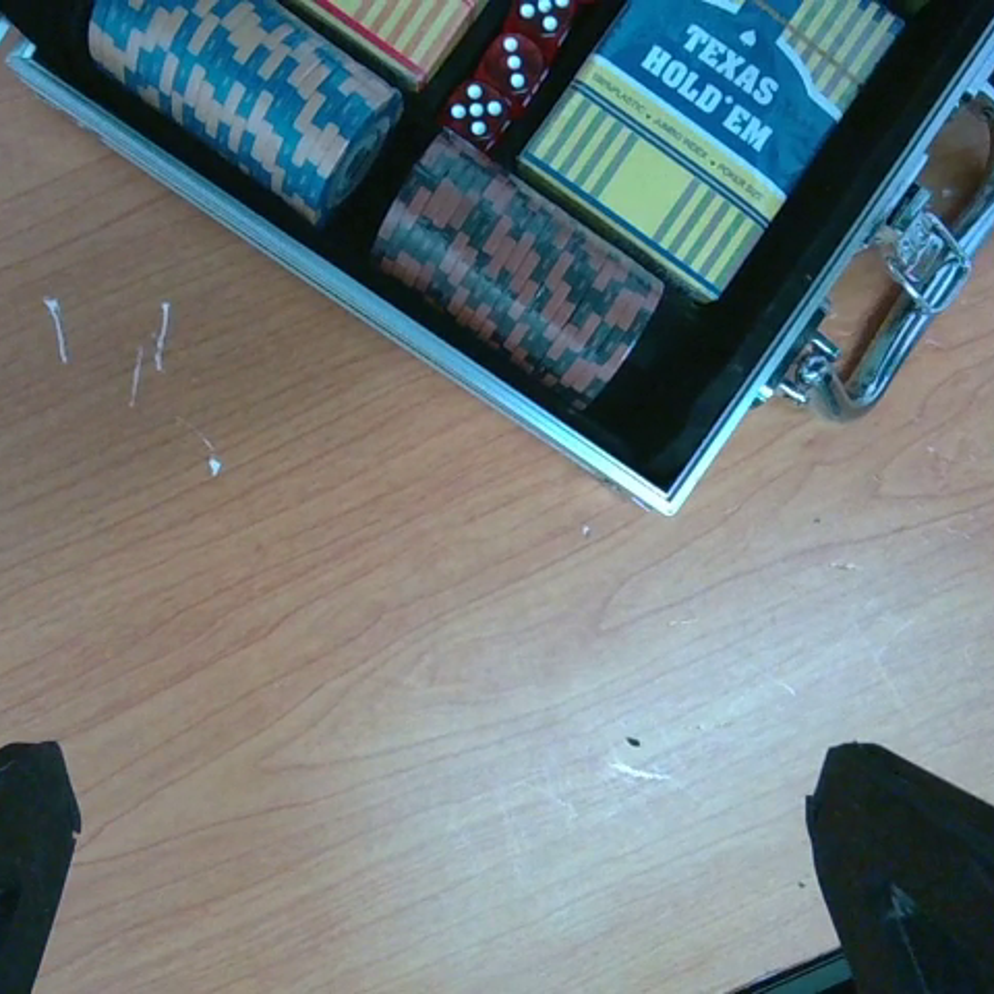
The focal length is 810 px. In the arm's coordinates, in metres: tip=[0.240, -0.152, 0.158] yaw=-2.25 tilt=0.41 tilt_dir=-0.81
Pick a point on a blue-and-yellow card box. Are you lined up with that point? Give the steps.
Blue-and-yellow card box: at (682, 135)
Where the gripper would land: (416, 602)
Error right in the image ≈ 0.071 m
Error up in the image ≈ 0.127 m
Image right, in the arm's axes = (cos(yaw), sin(yaw)) = (cos(-2.25), sin(-2.25)) = (-0.628, -0.778)
Image up, in the arm's axes = (-sin(yaw), cos(yaw)) = (0.778, -0.628)
Move = error right × image right + error up × image up = 0.071 × (-0.628, -0.778) + 0.127 × (0.778, -0.628) = (0.054, -0.135) m
Target = tip + move = (0.240, -0.152) + (0.054, -0.135) = (0.294, -0.287) m
Distance to move = √(0.054² + (-0.135)²) = 0.145 m
Lined up (within 0.02 m)? 0.145 ≥ 0.02, so no
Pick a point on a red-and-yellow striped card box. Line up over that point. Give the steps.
Red-and-yellow striped card box: at (411, 36)
Where the gripper would land: (416, 602)
Error right in the image ≈ 0.000 m
Error up in the image ≈ 0.151 m
Image right, in the arm's axes = (cos(yaw), sin(yaw)) = (cos(-2.25), sin(-2.25)) = (-0.628, -0.778)
Image up, in the arm's axes = (-sin(yaw), cos(yaw)) = (0.778, -0.628)
Move = error right × image right + error up × image up = 0.000 × (-0.628, -0.778) + 0.151 × (0.778, -0.628) = (0.117, -0.095) m
Target = tip + move = (0.240, -0.152) + (0.117, -0.095) = (0.357, -0.247) m
Distance to move = √(0.117² + (-0.095)²) = 0.151 m
Already lined up (within 0.02 m)? 0.151 ≥ 0.02, so no
